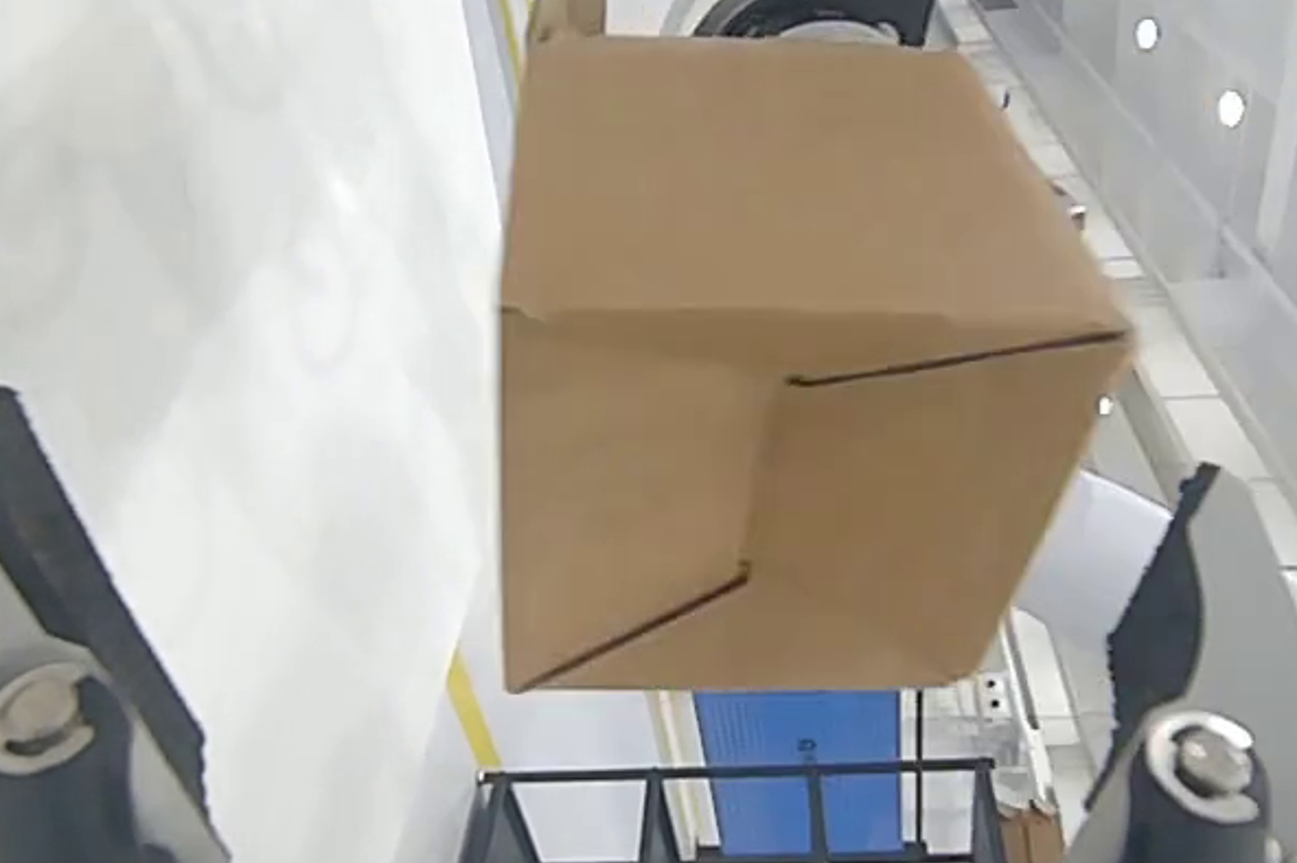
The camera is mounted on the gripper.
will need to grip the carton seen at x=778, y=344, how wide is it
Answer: Best guess: 7.8cm.
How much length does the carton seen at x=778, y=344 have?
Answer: Best guess, 11.0cm.
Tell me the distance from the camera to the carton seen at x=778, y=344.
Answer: Roughly 12.8cm.
